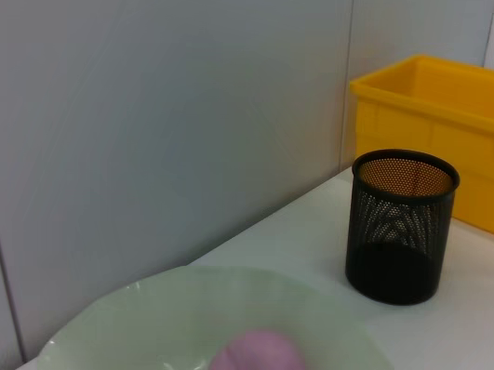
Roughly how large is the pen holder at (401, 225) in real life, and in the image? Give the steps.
Physical span ≈ 13.0 cm
Opposite edges: (382, 303), (410, 151)
Span in pixels = √((410 − 382)² + (303 − 151)²) = 155 px
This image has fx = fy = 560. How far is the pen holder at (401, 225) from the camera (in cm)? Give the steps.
Depth = focal length × physical span ÷ span in pixels = 560 × 13.0 ÷ 155 = 47.0 cm
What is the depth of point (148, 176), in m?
0.457
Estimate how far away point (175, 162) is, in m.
0.475
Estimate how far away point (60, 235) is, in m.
0.412
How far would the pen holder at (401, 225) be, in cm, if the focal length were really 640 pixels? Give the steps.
Depth = focal length × physical span ÷ span in pixels = 640 × 13.0 ÷ 155 = 53.7 cm
